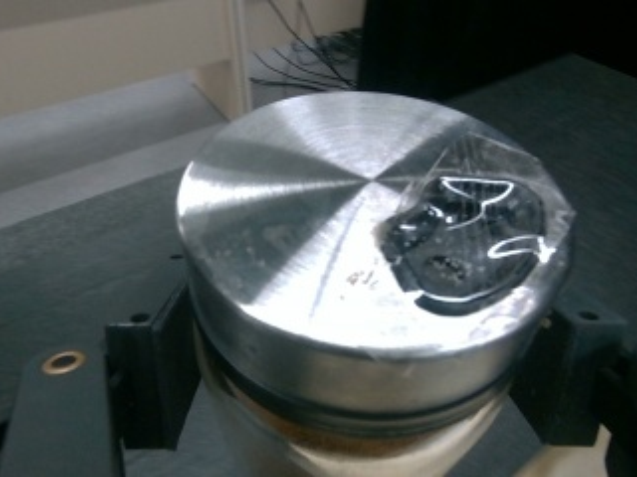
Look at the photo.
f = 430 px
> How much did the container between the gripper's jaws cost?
Can't tell from the photo
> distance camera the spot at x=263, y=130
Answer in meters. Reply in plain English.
The depth is 0.079 meters.
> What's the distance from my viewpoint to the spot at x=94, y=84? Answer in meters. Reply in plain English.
The camera is 1.279 meters from the spot at x=94, y=84.
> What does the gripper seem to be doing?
Grasping a lidded container
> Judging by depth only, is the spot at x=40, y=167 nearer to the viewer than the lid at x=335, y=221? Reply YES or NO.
NO
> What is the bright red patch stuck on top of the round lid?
The patch on the lid isn't red; it is black and shiny, with clear film around it.
